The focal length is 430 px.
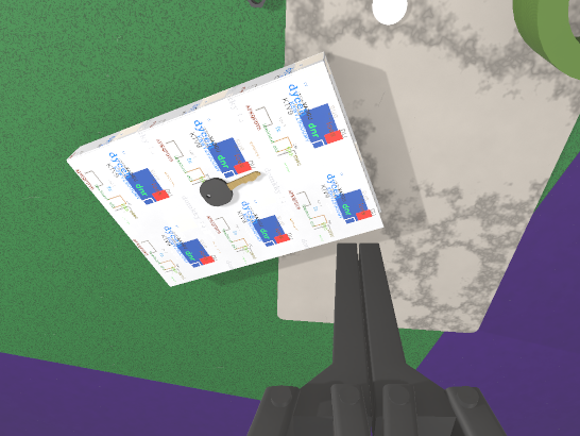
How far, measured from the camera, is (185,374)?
607 millimetres

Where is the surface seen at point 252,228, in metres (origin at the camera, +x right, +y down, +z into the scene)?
(-0.035, 0.010, 0.409)

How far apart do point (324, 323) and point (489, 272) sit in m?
0.20

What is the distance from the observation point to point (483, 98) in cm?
34.3

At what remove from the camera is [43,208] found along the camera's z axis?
451mm

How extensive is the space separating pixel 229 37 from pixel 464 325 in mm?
408

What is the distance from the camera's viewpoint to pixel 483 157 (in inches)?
14.70

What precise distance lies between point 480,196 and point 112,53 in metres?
0.34

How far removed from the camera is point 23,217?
46.0 centimetres

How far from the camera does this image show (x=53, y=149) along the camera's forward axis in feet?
1.34

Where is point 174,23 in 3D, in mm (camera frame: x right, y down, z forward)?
(-86, -145, 335)

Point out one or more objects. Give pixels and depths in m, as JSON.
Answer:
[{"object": "coin", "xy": [389, 5], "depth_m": 0.309}, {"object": "book", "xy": [231, 146], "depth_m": 0.361}, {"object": "key", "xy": [223, 188], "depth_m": 0.382}]

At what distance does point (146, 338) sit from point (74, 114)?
11.88 inches

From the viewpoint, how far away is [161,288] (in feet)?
1.66

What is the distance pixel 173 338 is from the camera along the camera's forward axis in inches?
22.07
